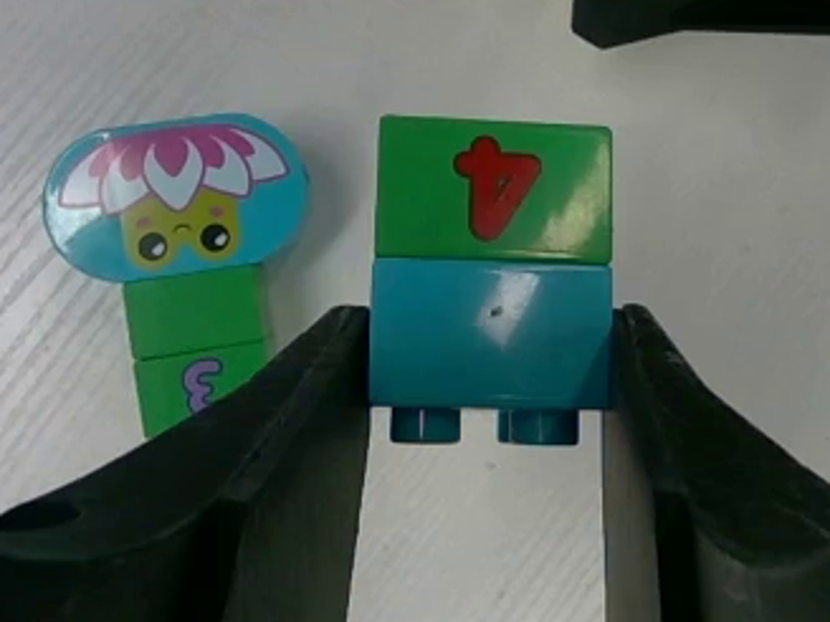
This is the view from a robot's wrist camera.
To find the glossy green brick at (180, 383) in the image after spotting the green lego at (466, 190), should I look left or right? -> Left.
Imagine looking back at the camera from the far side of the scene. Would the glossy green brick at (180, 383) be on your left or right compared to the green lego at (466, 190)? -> Right.
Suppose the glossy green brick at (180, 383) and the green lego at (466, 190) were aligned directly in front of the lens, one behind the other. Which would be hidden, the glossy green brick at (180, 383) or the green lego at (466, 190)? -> The glossy green brick.
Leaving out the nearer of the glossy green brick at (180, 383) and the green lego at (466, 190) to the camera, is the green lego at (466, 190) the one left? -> No.
